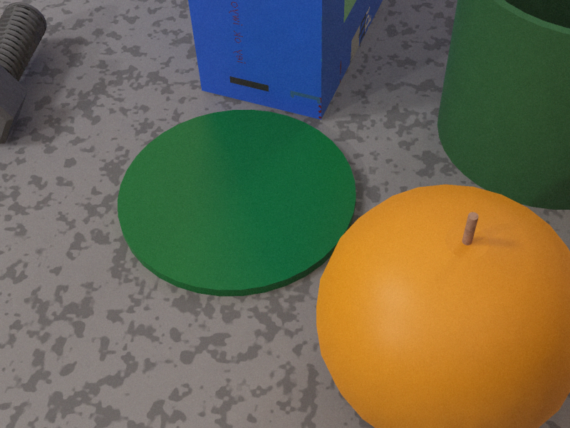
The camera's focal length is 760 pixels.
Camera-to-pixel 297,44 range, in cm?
~30 cm

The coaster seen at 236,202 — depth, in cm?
~29 cm

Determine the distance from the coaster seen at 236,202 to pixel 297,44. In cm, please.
~7 cm

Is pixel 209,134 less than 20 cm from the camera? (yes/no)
No

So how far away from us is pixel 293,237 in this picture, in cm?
~28 cm

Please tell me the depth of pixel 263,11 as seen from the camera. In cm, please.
~29 cm

